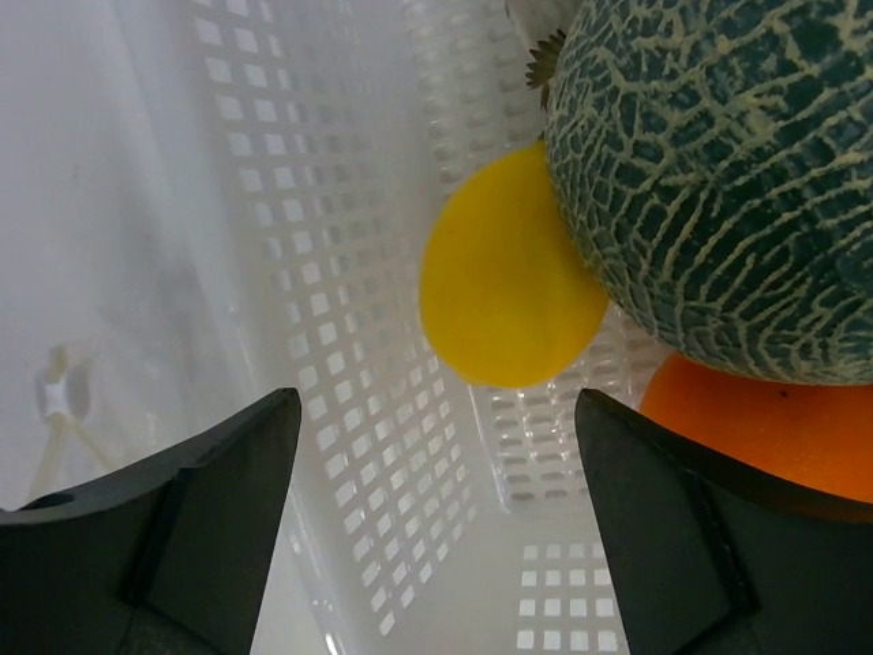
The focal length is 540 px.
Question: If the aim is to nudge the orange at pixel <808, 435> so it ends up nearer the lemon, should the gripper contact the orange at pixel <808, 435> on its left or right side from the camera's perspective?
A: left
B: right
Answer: B

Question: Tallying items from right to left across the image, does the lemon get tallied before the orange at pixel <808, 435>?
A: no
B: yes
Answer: A

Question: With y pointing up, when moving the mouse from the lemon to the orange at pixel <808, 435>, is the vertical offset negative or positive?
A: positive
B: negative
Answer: B

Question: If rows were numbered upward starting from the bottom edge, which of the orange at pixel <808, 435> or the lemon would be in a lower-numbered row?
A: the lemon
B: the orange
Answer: B

